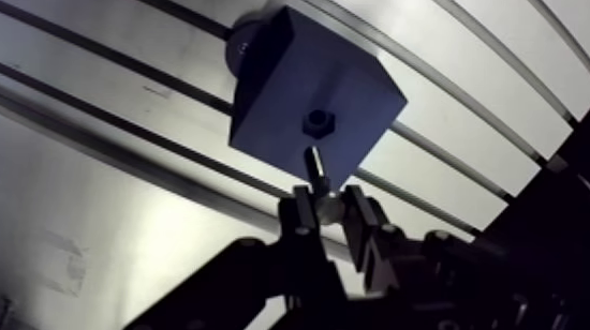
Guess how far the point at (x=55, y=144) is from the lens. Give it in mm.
282 mm
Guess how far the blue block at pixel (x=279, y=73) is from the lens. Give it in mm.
208 mm
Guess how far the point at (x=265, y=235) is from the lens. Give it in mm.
352 mm
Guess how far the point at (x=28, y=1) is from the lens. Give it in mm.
229 mm
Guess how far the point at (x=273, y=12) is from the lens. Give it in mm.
256 mm
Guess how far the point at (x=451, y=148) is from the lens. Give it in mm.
329 mm
